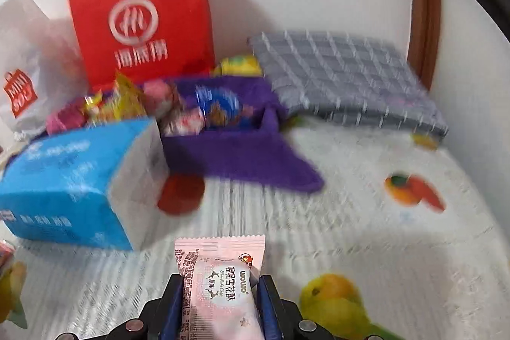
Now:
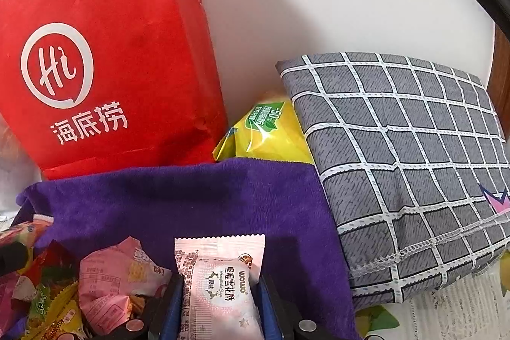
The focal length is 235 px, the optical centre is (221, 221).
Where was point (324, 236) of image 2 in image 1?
[264, 88]
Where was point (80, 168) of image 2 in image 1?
hidden
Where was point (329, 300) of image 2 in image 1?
[265, 98]
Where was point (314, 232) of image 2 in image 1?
[259, 89]
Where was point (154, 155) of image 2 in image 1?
[177, 75]
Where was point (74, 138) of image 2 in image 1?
[130, 63]
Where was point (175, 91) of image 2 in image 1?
[195, 41]
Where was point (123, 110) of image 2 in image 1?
[167, 48]
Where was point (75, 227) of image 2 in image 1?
hidden
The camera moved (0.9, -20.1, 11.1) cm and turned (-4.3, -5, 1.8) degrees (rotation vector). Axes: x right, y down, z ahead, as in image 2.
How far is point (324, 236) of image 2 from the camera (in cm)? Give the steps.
Same point in image 1: (264, 88)
Lens distortion: too large to triangulate
Estimated depth ≈ 13.3 cm
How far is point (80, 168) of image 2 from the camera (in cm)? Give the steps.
Same point in image 1: hidden, so can't triangulate
Estimated depth ≈ 21.7 cm
